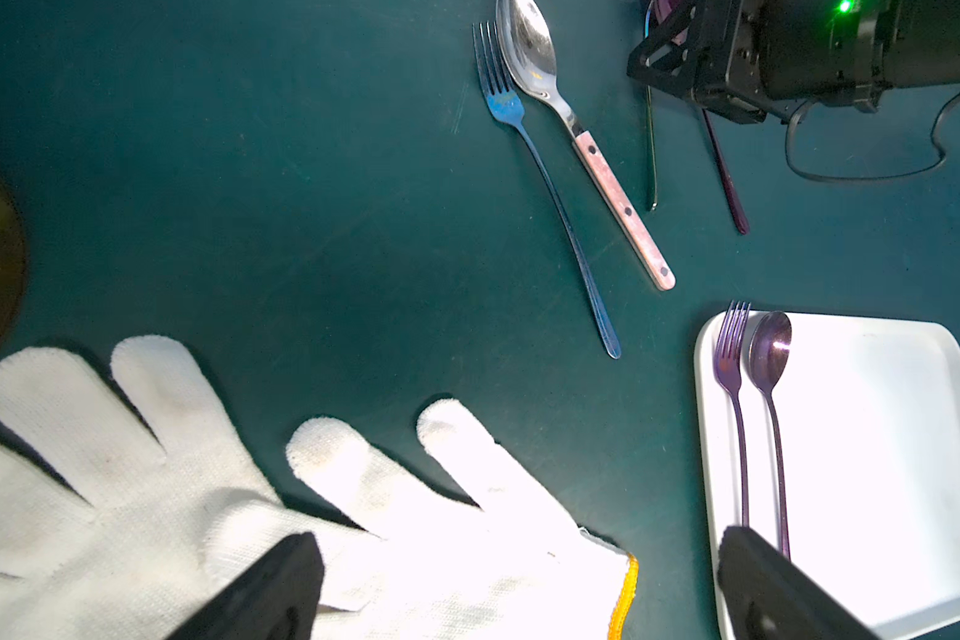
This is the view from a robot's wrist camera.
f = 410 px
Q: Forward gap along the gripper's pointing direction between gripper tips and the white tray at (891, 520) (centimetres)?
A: 15.2 cm
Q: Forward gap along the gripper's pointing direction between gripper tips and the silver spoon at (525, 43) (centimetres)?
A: 23.4 cm
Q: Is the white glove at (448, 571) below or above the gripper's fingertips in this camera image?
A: below
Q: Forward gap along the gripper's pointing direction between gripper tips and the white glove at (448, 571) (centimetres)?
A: 6.2 cm
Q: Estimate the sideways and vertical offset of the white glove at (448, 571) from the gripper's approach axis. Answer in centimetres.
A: left 3.6 cm, down 11.8 cm
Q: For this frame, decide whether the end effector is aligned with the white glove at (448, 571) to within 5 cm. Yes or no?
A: no
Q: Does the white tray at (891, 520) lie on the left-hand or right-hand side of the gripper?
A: right
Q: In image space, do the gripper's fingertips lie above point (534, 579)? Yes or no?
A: yes
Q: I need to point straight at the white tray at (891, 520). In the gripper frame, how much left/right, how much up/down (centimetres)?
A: right 29.3 cm, down 20.7 cm
